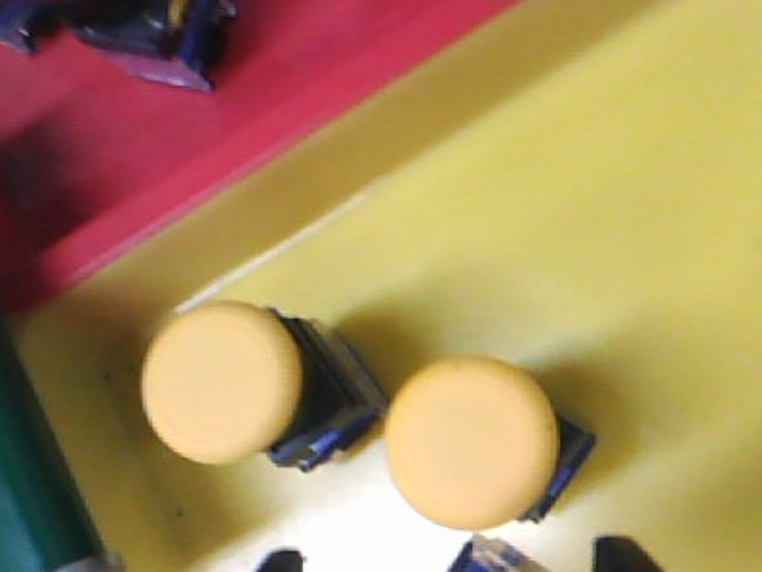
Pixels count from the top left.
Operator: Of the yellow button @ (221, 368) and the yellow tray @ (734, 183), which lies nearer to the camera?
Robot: the yellow button
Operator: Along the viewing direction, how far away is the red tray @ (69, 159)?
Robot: 12.4 inches
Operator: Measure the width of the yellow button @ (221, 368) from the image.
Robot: 1.5 inches
